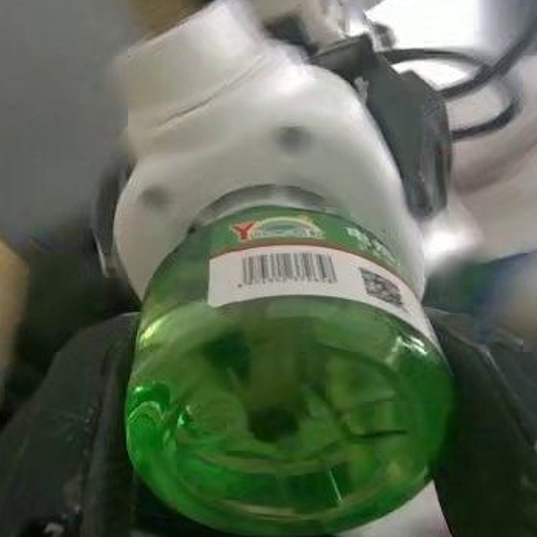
Query: Could a parallel gripper set to 9 cm close around the green bottle? (yes/no)
Result: Yes.
Query: Based on this photo, what's the distance between the barcode label at <283, 266> and the green bottle at <290, 394>, in cm? Number only.
Result: 1.5
